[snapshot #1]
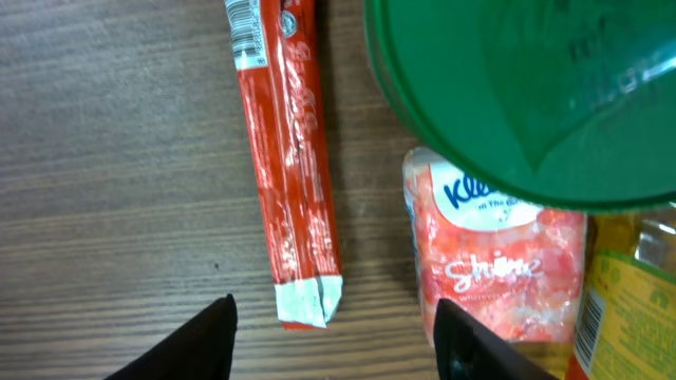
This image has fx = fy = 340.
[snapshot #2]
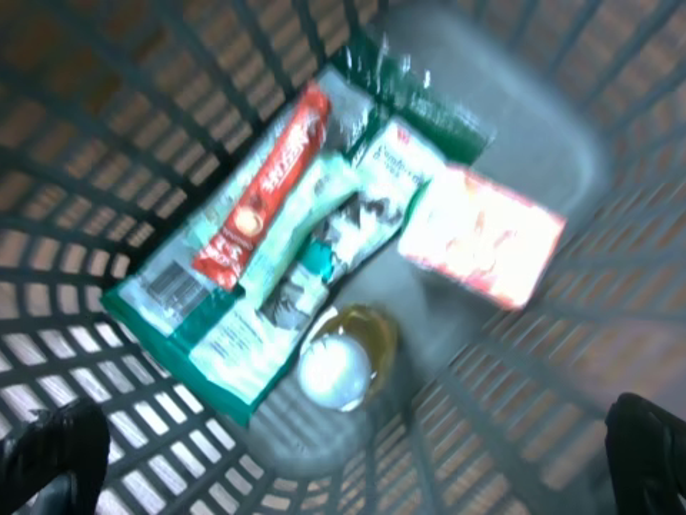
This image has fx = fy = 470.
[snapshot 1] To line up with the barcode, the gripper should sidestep right.
